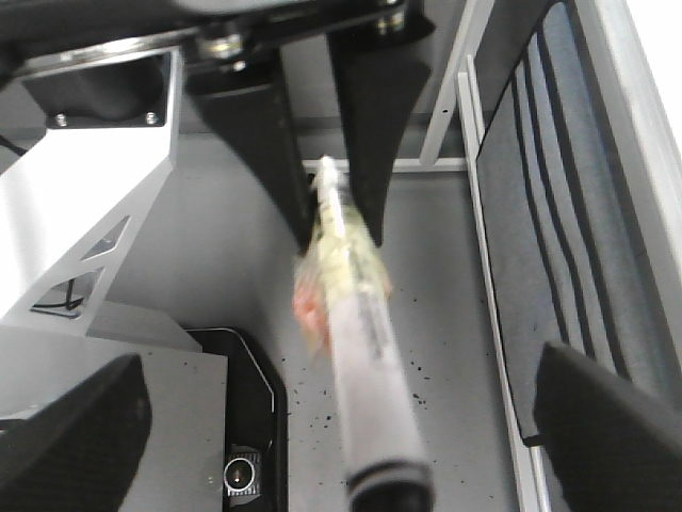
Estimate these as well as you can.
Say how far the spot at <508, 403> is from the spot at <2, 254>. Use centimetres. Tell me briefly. About 55.7cm apart.
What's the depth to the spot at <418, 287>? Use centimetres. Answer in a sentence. The spot at <418, 287> sits about 114.1cm away.
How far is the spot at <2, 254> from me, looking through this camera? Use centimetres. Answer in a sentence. It's 42.5cm away.
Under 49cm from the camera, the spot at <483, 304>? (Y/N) N
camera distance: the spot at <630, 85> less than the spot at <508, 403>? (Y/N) Y
